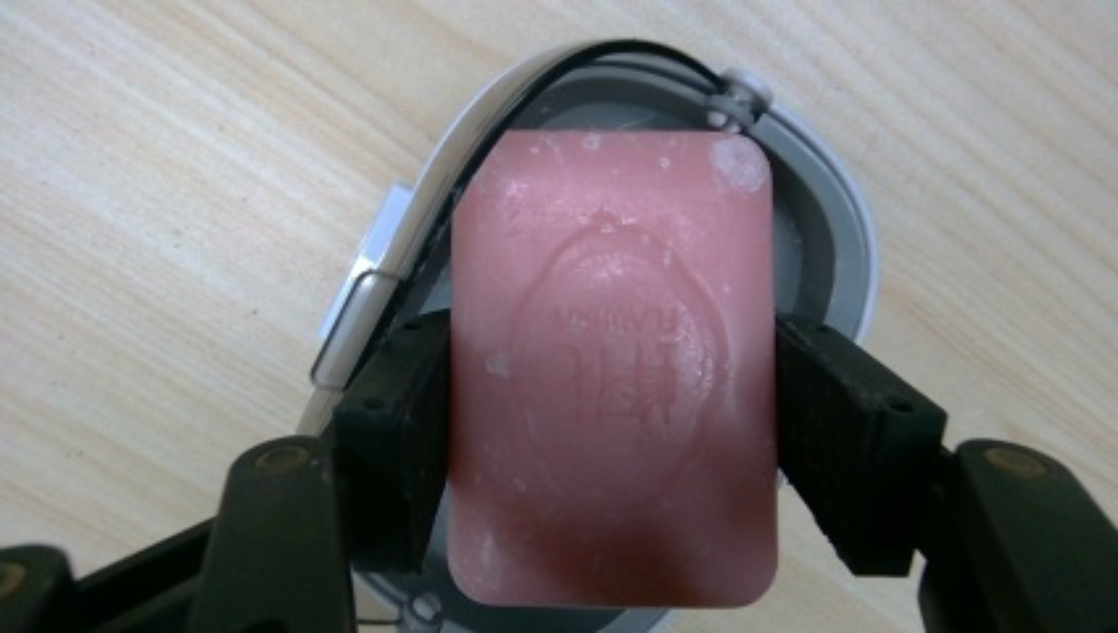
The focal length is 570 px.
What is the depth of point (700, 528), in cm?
8.5
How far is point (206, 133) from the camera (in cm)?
14.5
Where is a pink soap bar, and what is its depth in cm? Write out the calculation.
Location: (615, 433)
Edges: (452, 369), (773, 369)
Size in pixels = 773 - 452 = 321 px
True size ≈ 4.9 cm
Depth = focal length * true size / size in pixels = 570 * 4.9 / 321 = 8.7 cm
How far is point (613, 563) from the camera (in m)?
0.085
